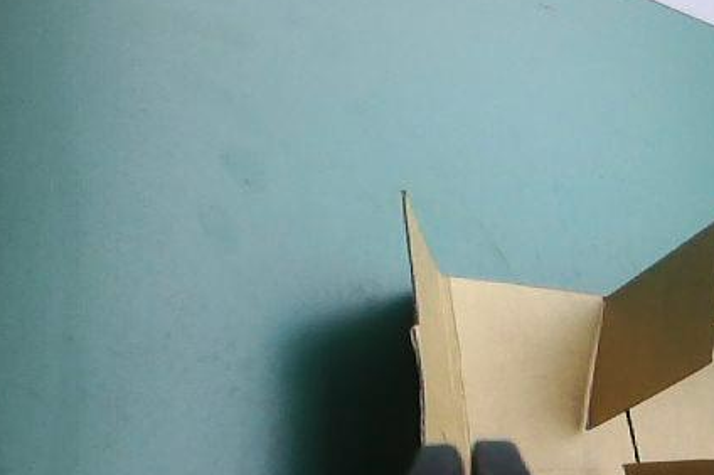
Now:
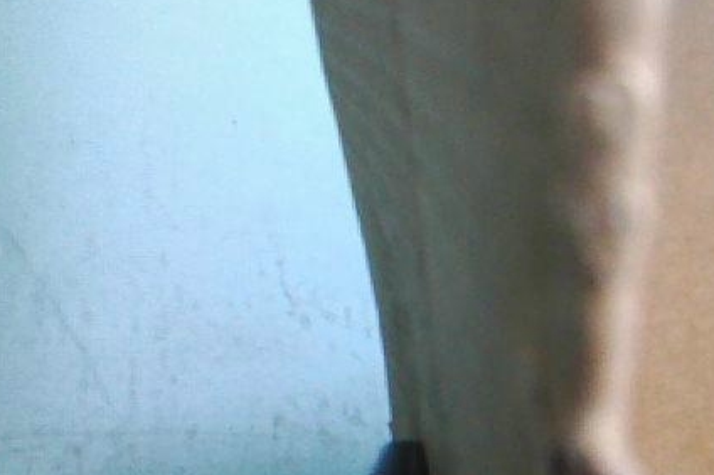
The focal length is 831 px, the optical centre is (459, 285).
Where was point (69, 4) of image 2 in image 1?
[510, 84]
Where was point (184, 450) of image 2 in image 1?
hidden
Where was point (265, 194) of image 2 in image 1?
[635, 232]
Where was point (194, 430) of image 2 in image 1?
hidden
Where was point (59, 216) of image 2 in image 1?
[528, 236]
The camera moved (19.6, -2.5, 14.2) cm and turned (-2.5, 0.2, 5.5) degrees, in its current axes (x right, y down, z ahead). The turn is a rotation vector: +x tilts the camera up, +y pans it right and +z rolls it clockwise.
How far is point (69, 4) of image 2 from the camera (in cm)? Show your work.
Same point in image 1: (510, 84)
Lens distortion: small
Corrected for the turn = (510, 84) rotated by (2.5, -0.2, -5.5) degrees = (486, 41)
Disparity in x = 486 − 69 = 417 px
Pixels from centre = 486 − 459 = 27 px
Depth = (focal length × move right − pixels from centre × move ahead) ÷ disparity = (831 × 19.6 − 27 × 14.2) ÷ 417 = (16287.6 − 383.4) ÷ 417 = 15904.2 ÷ 417 = 38.1 cm
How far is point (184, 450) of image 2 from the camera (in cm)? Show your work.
Same point in image 1: hidden, so can't triangulate
Estimated depth ≈ 32.1 cm
